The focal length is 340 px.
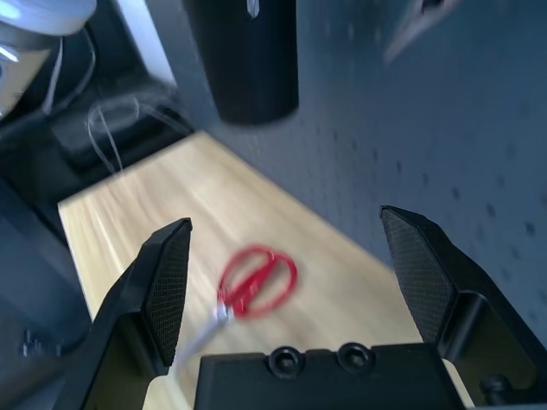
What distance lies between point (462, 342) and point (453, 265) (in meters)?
0.019

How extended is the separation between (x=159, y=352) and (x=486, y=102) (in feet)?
0.747

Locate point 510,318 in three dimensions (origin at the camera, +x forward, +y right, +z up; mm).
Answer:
(72, 50, -24)

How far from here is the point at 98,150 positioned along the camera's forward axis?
0.845 metres

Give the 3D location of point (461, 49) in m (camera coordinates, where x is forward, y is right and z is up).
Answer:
(0.208, 0.115, 0.095)

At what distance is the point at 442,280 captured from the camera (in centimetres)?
8.6

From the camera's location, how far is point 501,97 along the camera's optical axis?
20.3 cm

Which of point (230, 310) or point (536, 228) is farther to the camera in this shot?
point (230, 310)

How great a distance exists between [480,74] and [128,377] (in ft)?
0.778

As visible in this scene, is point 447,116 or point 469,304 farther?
point 447,116

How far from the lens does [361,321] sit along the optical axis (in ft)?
1.152

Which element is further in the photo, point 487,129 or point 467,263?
point 487,129

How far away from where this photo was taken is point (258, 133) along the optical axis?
0.478 metres

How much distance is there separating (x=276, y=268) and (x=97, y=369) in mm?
348

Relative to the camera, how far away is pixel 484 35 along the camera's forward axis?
0.194 meters

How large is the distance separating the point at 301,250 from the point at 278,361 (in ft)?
1.195

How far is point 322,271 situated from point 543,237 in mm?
219

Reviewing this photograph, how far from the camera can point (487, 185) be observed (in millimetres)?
239

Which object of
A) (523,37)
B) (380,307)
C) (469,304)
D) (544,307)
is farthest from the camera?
(380,307)

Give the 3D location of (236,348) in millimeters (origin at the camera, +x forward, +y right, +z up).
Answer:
(352, -39, -149)

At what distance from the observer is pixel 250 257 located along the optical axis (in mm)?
432

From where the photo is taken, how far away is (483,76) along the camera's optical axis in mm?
205

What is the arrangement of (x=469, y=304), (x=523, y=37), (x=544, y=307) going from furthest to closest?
(x=544, y=307) > (x=523, y=37) > (x=469, y=304)
